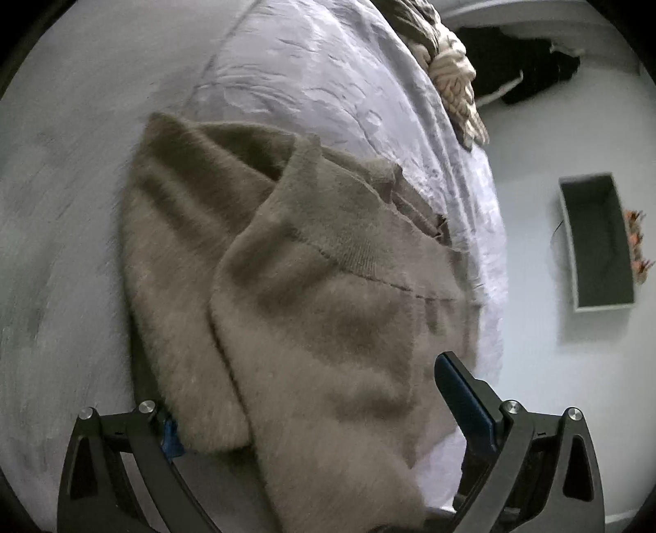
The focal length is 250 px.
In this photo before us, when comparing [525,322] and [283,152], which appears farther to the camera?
[525,322]

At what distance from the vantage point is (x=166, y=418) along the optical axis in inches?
2.79

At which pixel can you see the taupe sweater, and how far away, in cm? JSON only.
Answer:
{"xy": [287, 288], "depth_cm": 12.7}

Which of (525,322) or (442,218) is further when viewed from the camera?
(525,322)

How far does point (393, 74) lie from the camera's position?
275mm

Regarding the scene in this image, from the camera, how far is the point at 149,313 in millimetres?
81

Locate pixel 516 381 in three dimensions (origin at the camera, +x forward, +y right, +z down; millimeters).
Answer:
(999, 972, 544)

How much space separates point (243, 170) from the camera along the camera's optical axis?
0.381ft

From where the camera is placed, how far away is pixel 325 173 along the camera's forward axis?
5.78 inches

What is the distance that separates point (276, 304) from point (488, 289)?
0.459m

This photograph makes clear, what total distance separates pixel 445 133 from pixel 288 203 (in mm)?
359

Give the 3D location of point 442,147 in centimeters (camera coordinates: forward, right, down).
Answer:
(33.3, 17.2, -20.6)

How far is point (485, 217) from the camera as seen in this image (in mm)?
445

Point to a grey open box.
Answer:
(599, 245)

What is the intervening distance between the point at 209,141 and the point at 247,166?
0.99 inches

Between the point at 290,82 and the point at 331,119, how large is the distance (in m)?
0.050

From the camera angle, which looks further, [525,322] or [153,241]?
[525,322]

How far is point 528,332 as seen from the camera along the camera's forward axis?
1019 millimetres

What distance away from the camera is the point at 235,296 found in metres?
0.110
